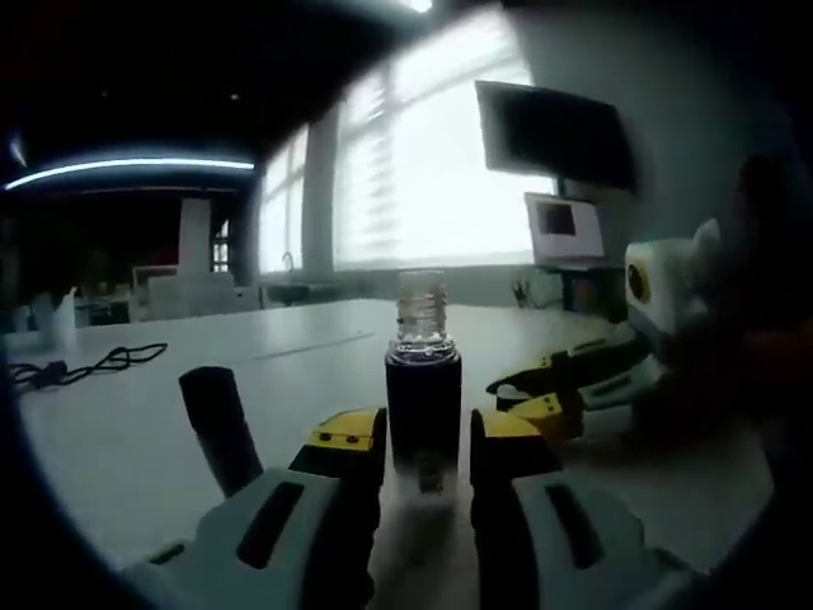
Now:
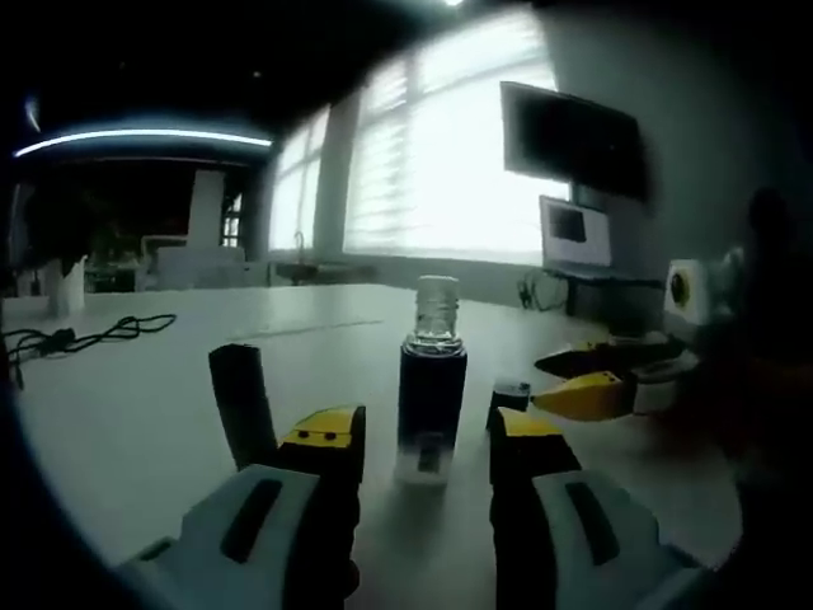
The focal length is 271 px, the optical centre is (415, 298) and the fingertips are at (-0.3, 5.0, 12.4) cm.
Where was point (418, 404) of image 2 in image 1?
[409, 419]
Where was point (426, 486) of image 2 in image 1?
[430, 512]
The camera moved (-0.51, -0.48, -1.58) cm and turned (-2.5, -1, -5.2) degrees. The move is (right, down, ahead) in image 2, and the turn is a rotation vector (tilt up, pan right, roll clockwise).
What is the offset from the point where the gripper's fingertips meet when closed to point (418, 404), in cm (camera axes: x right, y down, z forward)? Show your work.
Same point in image 1: (409, 419)
Lens distortion: small
Corrected for the turn = (409, 419) rotated by (2.5, 1, 5.2) degrees = (404, 404)
Parallax in x = 404 - 418 = -14 px
Pixels from centre = 404 - 415 = -11 px
Depth = (focal length * move right - pixels from centre * move ahead) / parallax = (271 * (-0.51) - (-11) * (-1.58)) / (-14) = (-138.21 - 17.38) / (-14) = -155.59 / (-14) = 11.1 cm
Right of the camera ≈ 0.1 cm
Down from the camera ≈ 4.6 cm
Offset = (right, down, depth) - fingertips = (0.1, 4.6, 11.1) - (-0.3, 5.0, 12.4) = (0.4, -0.4, -1.3) cm
Between the fingers? yes
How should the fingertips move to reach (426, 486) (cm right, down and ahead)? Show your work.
Same point in image 1: (430, 512)
Lens distortion: noticeable, but triangulation still works here
Corrected for the turn = (430, 512) rotated by (2.5, 1, 5.2) degrees = (416, 494)
Parallax in x = 416 - 426 = -10 px
Pixels from centre = 416 - 415 = 1 px
Depth = (focal length * move right - pixels from centre * move ahead) / parallax = (271 * (-0.51) - 1 * (-1.58)) / (-10) = (-138.21 - (-1.58)) / (-10) = -136.63 / (-10) = 13.7 cm
Right of the camera ≈ 0.7 cm
Down from the camera ≈ 11.5 cm
Offset = (right, down, depth) - fingertips = (0.7, 11.5, 13.7) - (-0.3, 5.0, 12.4) = (1.0, 6.5, 1.3) cm
Between the fingers? no
